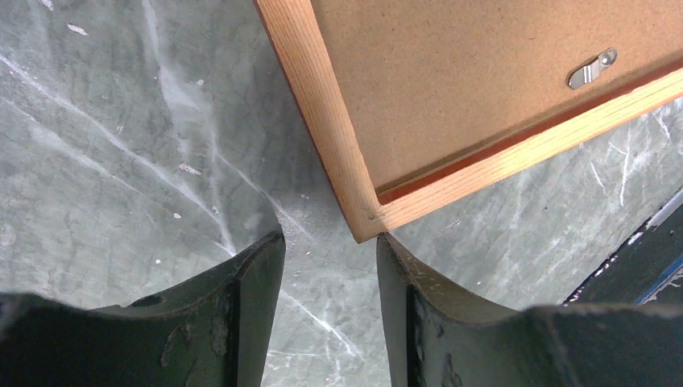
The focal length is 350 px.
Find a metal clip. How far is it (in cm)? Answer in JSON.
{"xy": [584, 76], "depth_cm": 14.6}
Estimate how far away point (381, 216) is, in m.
0.14
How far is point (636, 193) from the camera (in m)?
0.20
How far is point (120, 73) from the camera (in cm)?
10.9
